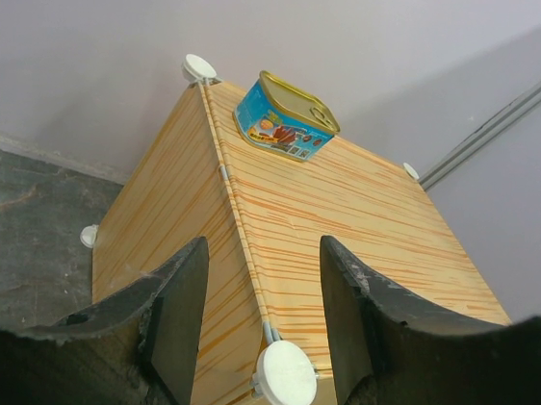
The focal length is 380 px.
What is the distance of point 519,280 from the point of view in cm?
75.7

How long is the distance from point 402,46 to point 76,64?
49.4cm

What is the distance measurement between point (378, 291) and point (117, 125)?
0.564 meters

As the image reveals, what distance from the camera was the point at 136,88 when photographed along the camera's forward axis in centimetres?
53.6

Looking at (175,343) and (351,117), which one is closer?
(175,343)

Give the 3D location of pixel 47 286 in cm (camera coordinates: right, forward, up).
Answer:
(-27.5, 45.9, -10.3)

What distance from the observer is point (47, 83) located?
495mm

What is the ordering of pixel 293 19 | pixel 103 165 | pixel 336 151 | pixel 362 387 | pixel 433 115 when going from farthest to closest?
pixel 433 115 → pixel 103 165 → pixel 293 19 → pixel 336 151 → pixel 362 387

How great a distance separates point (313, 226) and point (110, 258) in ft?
0.910

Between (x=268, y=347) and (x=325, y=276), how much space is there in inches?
3.58

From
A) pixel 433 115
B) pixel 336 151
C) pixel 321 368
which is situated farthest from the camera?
pixel 433 115

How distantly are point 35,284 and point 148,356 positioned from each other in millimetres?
465

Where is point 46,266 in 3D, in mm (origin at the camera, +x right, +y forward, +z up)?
(-285, 474, -82)

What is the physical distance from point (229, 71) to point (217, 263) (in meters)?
0.372

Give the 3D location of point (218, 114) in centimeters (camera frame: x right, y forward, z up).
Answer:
(-4.8, 34.4, 8.0)

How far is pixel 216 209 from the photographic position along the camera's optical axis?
0.289m

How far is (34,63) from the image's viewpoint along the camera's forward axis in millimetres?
472

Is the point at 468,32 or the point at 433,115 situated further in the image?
the point at 433,115

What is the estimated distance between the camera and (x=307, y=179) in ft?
1.260

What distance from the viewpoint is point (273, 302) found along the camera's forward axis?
0.237m

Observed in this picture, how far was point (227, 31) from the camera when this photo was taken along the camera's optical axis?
509 millimetres

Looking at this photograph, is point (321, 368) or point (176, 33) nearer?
point (321, 368)

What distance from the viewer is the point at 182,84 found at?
0.550m
